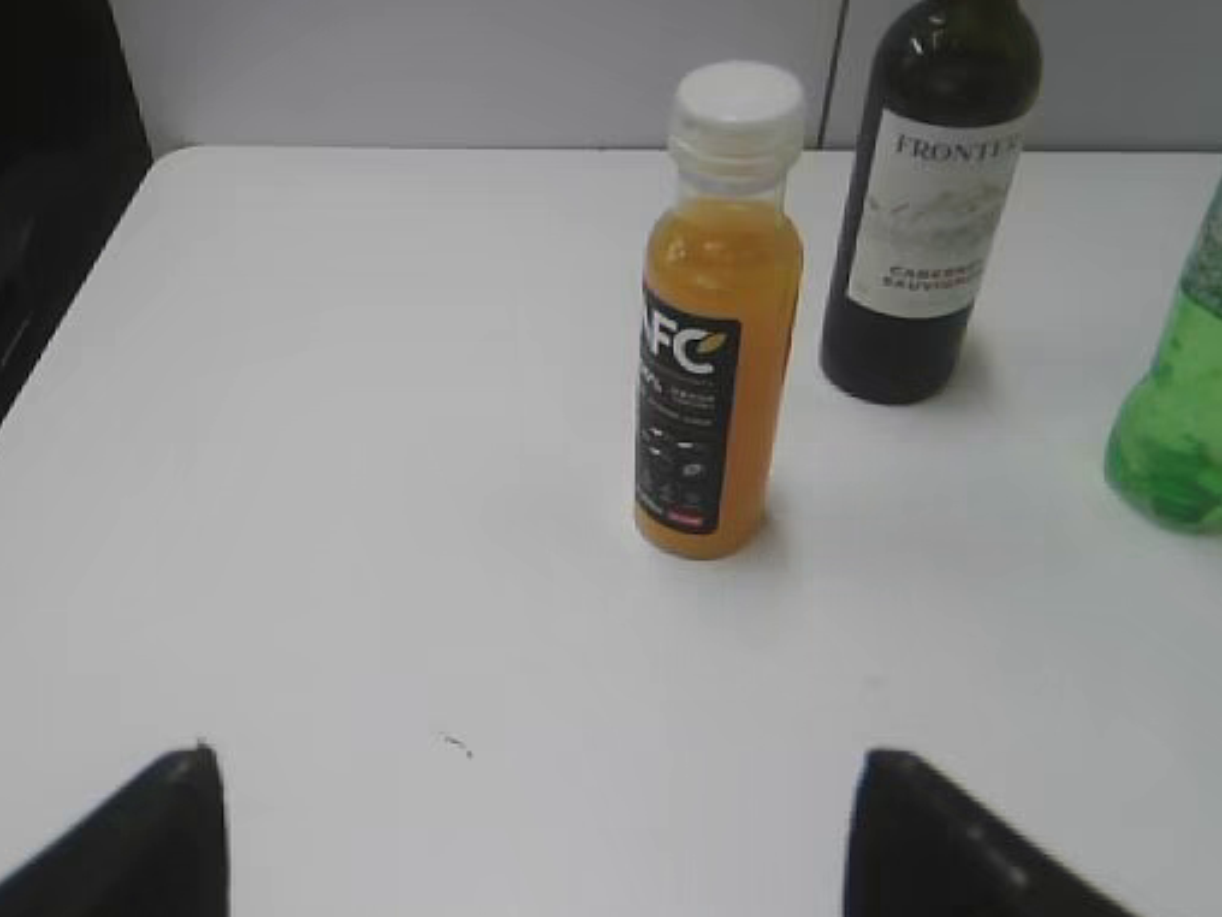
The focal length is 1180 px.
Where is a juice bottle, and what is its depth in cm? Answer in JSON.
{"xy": [718, 318], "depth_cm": 38.2}
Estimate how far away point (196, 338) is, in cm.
57.5
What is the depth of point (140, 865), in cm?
9.5
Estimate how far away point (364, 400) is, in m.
0.542
